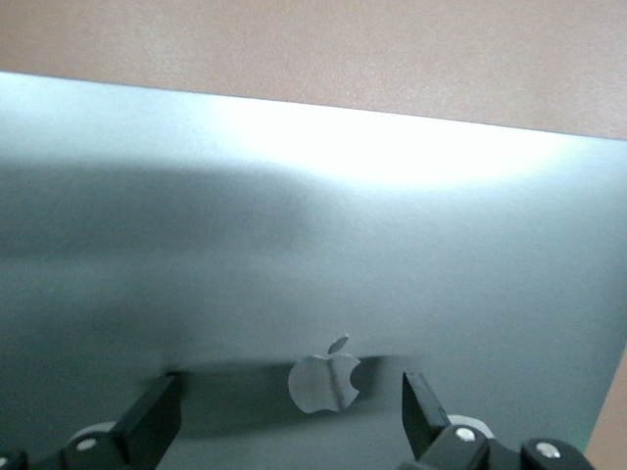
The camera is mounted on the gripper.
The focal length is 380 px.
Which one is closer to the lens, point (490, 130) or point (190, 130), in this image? Point (190, 130).
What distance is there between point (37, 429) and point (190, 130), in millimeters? 138 mm.
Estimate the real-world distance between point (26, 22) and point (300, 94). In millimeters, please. 101 mm.
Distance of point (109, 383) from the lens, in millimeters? 155 mm.
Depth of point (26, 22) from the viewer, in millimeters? 136 mm.
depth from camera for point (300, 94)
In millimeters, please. 158 mm.
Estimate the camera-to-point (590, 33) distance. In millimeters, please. 176 mm.
